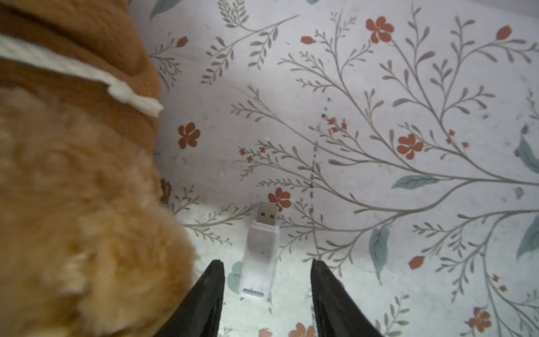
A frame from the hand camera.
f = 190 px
Question: Estimate depth: the teddy bear. Give it in inches. Round it.
Answer: 2 inches

Question: Does the white usb drive stretch wider than 2 inches?
Answer: No

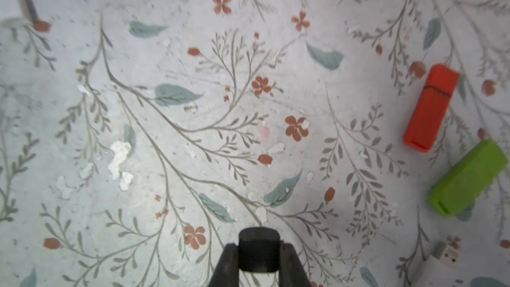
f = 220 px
Question: Estimate depth: the little black cap. Give it in inches. Round it.
Answer: 4 inches

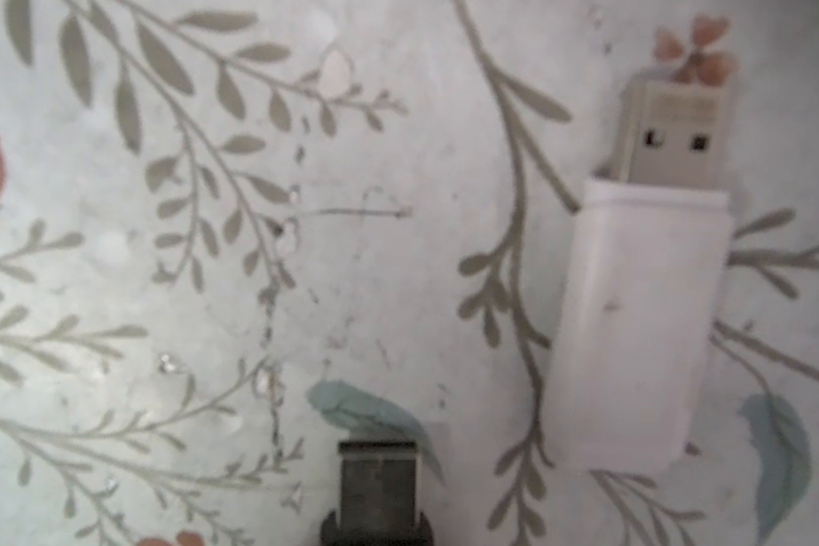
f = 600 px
Question: Estimate depth: the uncapped white plastic USB drive. Give it in inches. Round it.
Answer: 3 inches

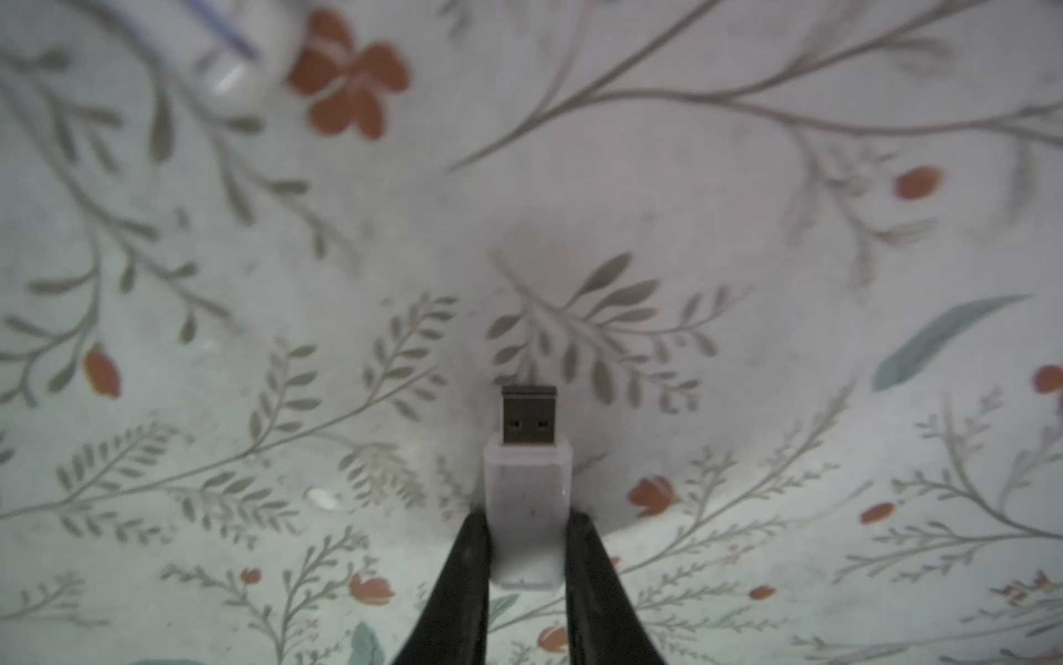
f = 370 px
Question: Estimate depth: the counter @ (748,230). Give it in inches. Round it.
Answer: 3 inches

